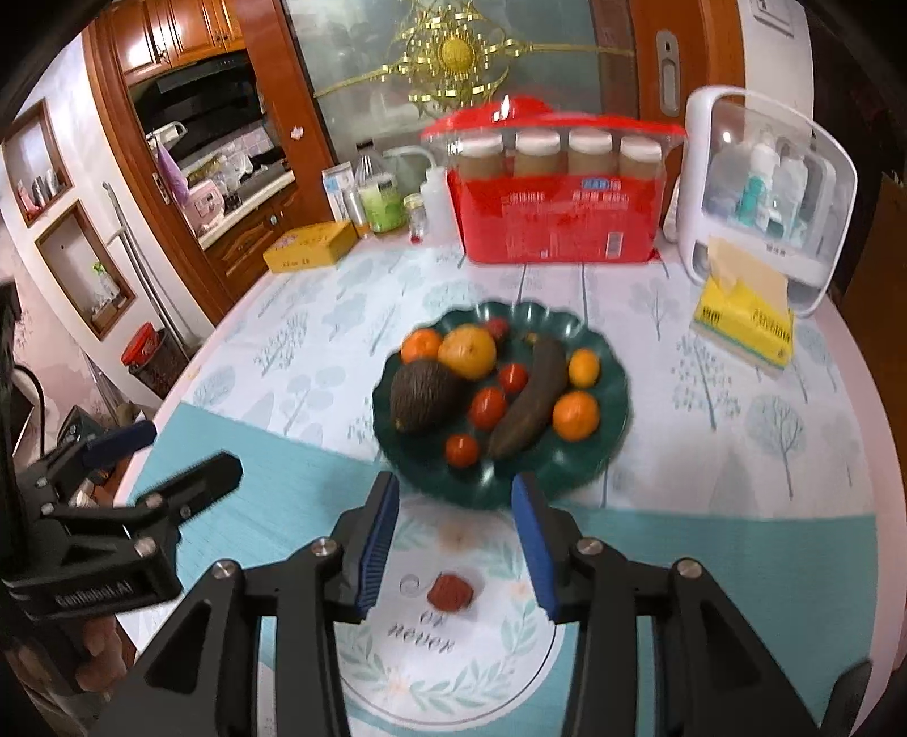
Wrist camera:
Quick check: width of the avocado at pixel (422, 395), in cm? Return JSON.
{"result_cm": 6.1}
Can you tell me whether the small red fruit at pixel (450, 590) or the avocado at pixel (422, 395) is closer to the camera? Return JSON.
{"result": "small red fruit"}
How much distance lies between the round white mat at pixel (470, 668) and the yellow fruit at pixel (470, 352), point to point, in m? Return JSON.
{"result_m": 0.269}
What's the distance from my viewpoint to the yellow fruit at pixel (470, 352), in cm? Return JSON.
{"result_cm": 31.7}
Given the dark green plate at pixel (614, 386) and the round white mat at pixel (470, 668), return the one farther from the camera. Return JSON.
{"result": "dark green plate"}
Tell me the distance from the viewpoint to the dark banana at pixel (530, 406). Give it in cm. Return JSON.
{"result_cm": 28.4}
